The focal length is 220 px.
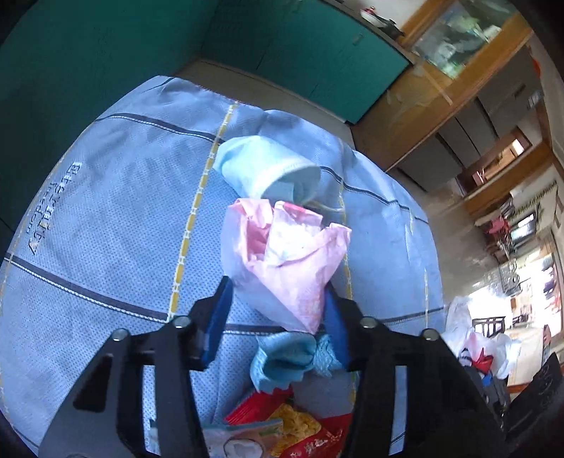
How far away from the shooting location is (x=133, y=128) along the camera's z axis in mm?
161

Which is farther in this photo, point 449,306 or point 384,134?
point 384,134

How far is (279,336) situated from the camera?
0.420 ft

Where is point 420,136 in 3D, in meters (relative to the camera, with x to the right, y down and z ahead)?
(0.727, -0.476, 0.891)

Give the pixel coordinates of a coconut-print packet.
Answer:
(239, 442)

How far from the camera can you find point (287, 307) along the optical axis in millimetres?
105

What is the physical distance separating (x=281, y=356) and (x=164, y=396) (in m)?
0.10

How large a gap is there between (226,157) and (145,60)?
877mm

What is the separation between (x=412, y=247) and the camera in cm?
28.2

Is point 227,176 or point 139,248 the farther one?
point 227,176

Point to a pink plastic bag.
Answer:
[283,254]

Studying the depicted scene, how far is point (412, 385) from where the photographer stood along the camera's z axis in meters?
0.05

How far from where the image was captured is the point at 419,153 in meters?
1.44

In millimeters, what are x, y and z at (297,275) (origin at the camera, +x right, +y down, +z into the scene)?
(8, 23, 107)

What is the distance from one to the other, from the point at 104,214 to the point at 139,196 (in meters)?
0.03

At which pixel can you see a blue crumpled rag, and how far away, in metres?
(293, 357), 0.129 metres

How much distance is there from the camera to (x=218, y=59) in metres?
1.11

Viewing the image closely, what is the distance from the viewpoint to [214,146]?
0.20 meters

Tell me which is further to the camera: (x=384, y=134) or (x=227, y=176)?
(x=384, y=134)

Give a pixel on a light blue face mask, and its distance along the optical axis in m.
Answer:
(265, 169), 0.149 m

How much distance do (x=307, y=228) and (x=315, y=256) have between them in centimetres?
1.6

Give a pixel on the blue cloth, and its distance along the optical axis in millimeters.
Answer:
(116,218), 129 millimeters
